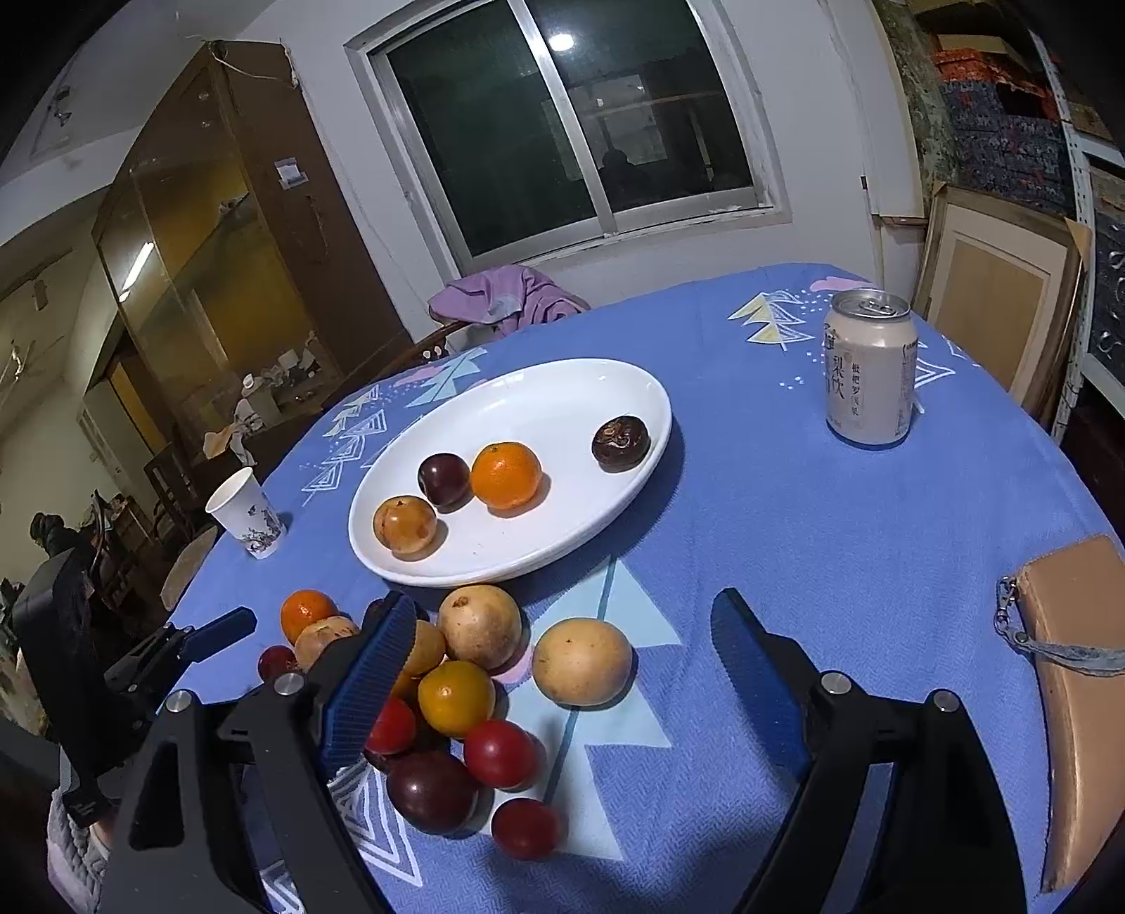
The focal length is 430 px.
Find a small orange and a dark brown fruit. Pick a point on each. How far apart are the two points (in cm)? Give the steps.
Small orange: at (505, 474), depth: about 27.6 cm
Dark brown fruit: at (623, 442), depth: about 27.7 cm
Difference across the image: about 7.8 cm
Depth difference = 27.7 - 27.6 = 0.1 cm
Total distance = sqrt(difference across the image^2 + depth difference^2) = sqrt(7.8^2 + 0.1^2) = 7.8 cm
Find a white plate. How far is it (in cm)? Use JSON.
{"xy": [553, 408], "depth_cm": 38.7}
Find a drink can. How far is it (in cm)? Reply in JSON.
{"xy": [869, 325], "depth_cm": 19.2}
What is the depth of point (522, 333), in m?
0.590
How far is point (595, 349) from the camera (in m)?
0.474
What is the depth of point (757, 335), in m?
0.379
